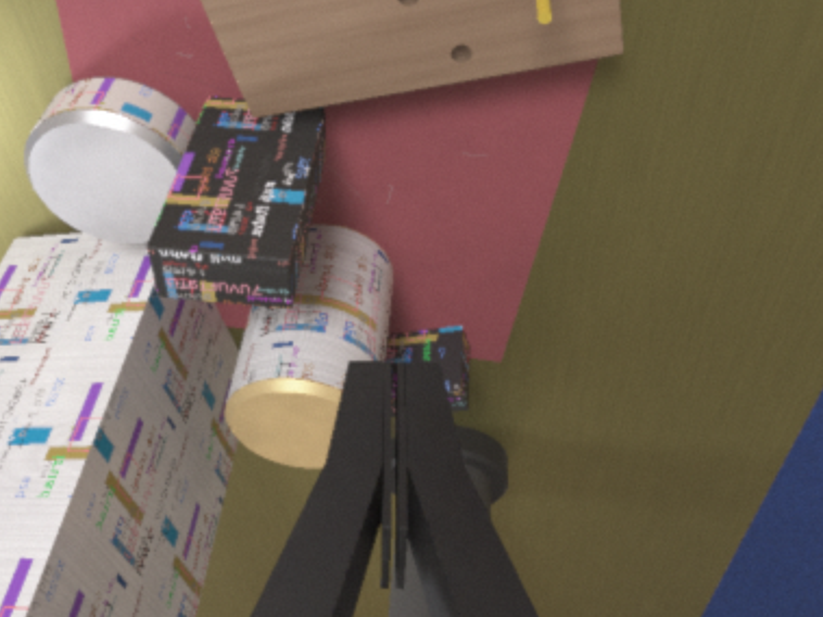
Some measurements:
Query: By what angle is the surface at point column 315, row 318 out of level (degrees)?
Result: 90
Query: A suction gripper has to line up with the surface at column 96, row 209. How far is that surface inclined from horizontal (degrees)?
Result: 0
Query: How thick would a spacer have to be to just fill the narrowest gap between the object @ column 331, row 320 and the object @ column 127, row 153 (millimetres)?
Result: 50
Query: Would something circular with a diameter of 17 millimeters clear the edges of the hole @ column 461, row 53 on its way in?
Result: Nope
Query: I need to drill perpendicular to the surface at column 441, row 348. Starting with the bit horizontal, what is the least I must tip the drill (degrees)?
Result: 0
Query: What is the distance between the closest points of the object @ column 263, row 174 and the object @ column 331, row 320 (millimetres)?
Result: 45
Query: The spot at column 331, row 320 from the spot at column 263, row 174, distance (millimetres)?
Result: 84
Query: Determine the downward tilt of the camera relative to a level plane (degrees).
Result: 41
